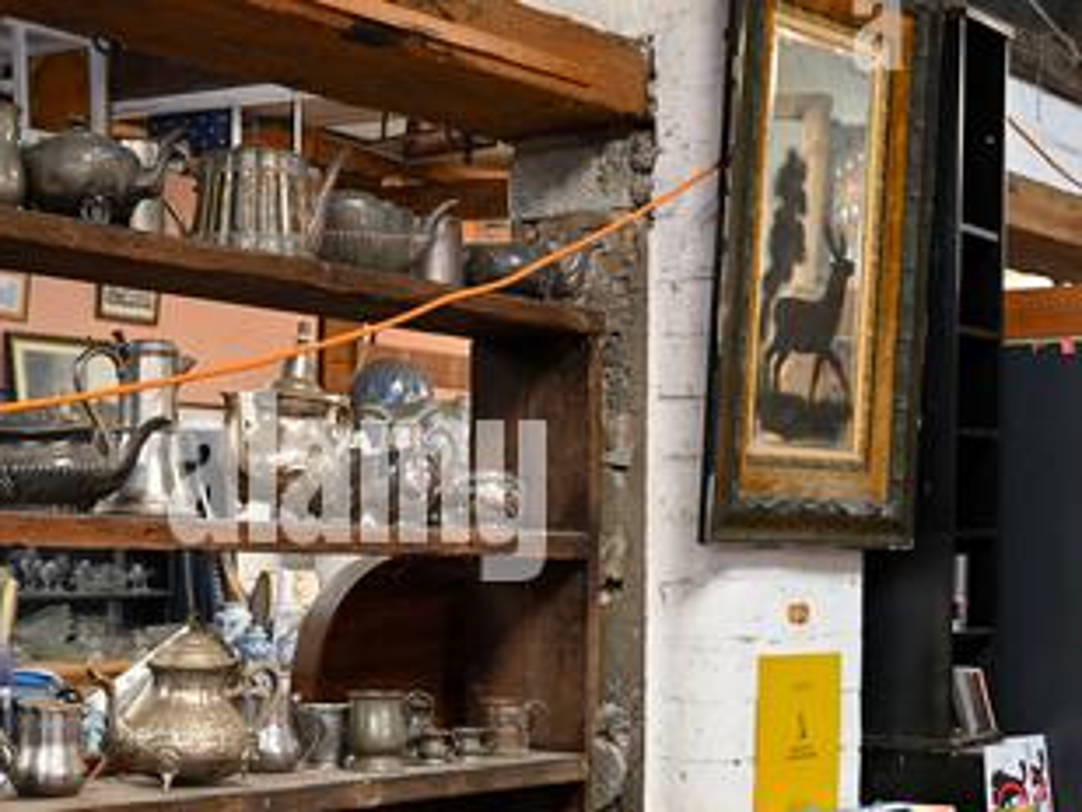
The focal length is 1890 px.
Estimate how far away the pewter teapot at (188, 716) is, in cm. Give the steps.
Endpoints: (188, 625), (188, 784)
Real size ≈ 24.1 cm
Apparent size = 784 - 625 = 159 px
Distance from the camera = focal length · real size / apparent size = 1890 · 24.1 / 159 = 286.5 cm
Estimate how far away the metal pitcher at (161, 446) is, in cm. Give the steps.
Endpoints: (153, 339), (140, 513)
Real size ≈ 26.4 cm
Apparent size = √((153 - 140)² + (513 - 339)²) = 174 px
Distance from the camera = focal length · real size / apparent size = 1890 · 26.4 / 174 = 286.8 cm
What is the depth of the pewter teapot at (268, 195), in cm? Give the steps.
Endpoints: (197, 175), (337, 175)
Real size ≈ 22.3 cm
Apparent size = 337 - 197 = 140 px
Distance from the camera = focal length · real size / apparent size = 1890 · 22.3 / 140 = 301.1 cm
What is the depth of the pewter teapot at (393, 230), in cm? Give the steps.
Endpoints: (322, 225), (435, 238)
Real size ≈ 19.1 cm
Apparent size = √((435 - 322)² + (238 - 225)²) = 114 px
Distance from the camera = focal length · real size / apparent size = 1890 · 19.1 / 114 = 316.7 cm
